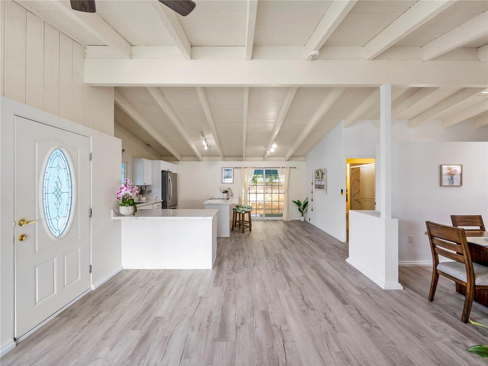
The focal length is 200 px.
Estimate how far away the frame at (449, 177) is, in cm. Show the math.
Opposite edges: (440, 175), (462, 175)
Physical span ≈ 38.6 cm
Span in pixels = 462 - 440 = 22 px
Depth = focal length × physical span / span in pixels = 200 × 38.6 / 22 = 350.9 cm
